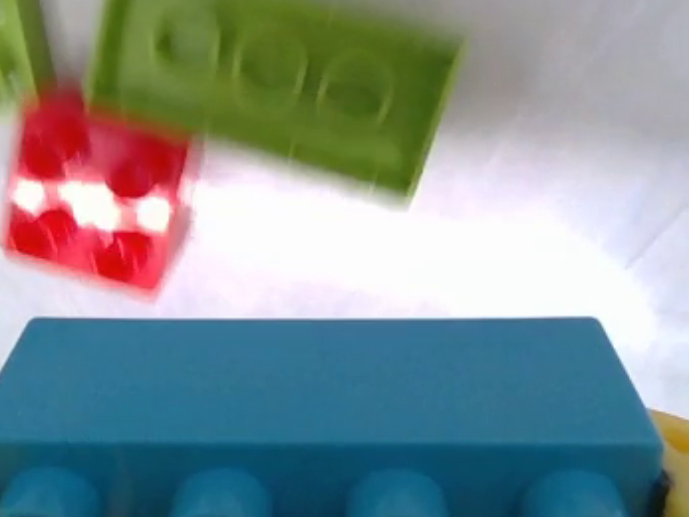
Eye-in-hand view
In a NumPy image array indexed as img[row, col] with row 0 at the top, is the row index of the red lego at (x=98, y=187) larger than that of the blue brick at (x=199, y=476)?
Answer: no
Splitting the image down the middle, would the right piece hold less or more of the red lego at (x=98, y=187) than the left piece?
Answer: less
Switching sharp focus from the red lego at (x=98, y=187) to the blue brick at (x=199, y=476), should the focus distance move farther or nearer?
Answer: nearer
